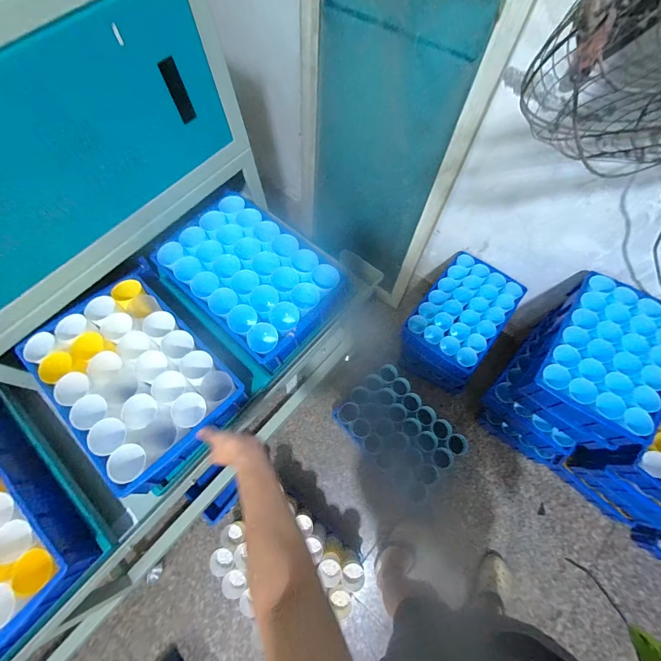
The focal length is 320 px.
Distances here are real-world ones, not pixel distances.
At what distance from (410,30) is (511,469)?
1.390 m

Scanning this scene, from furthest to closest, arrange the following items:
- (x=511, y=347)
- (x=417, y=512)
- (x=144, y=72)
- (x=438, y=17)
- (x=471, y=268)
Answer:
1. (x=511, y=347)
2. (x=471, y=268)
3. (x=417, y=512)
4. (x=438, y=17)
5. (x=144, y=72)

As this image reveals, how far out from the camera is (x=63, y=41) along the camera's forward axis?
485mm

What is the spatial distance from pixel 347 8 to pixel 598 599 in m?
1.928

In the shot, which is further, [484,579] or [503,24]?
[484,579]

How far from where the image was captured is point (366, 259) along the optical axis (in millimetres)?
1353

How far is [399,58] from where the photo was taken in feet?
2.746

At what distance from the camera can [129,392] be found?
621 mm

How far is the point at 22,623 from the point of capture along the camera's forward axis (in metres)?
0.516

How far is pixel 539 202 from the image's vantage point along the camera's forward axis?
0.904 meters

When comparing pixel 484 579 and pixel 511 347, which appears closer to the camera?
pixel 484 579

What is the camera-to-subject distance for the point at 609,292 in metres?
0.867

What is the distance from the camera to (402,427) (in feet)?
3.415

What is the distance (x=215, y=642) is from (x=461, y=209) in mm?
1630

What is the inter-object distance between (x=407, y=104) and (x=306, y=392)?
967 mm

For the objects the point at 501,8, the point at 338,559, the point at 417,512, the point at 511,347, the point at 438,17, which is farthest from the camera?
the point at 511,347

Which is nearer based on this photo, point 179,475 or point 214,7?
point 179,475

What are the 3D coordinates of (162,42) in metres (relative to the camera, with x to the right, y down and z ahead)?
(-0.287, -0.492, 0.553)

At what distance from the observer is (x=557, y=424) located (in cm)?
92.5

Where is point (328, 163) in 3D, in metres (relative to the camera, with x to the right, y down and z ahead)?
(-0.009, -0.603, 1.174)

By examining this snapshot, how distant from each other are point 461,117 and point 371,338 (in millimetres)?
822

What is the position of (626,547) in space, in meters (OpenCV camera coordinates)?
(1.015, 0.742, 1.109)

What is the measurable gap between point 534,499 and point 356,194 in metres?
1.285
